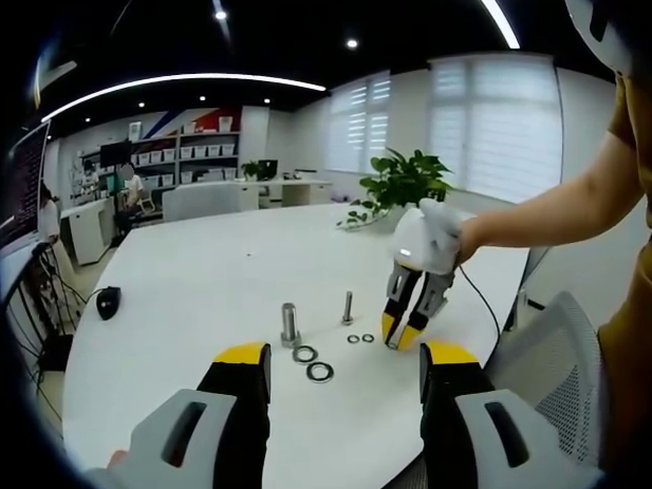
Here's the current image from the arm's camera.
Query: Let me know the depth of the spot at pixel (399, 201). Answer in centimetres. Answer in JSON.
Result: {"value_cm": 88.9}
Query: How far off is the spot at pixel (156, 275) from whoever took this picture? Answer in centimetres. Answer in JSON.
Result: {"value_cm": 45.1}
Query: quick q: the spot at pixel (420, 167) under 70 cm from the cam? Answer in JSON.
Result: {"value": false}
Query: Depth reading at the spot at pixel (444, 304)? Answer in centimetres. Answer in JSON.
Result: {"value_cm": 24.9}
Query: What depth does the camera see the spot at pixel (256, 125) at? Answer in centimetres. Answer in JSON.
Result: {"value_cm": 428.1}
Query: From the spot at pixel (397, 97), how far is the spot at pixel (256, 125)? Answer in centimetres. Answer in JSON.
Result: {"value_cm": 311.5}
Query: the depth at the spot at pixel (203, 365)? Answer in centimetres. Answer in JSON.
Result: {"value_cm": 24.1}
